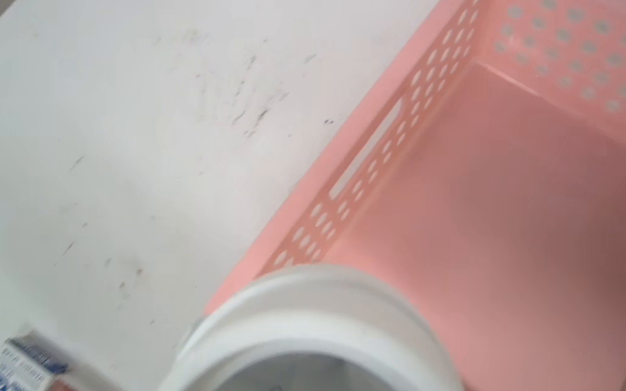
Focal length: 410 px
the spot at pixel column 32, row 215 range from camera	12.6 inches.
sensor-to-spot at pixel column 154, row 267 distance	11.5 inches.
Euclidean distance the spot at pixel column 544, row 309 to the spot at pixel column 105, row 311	11.3 inches.
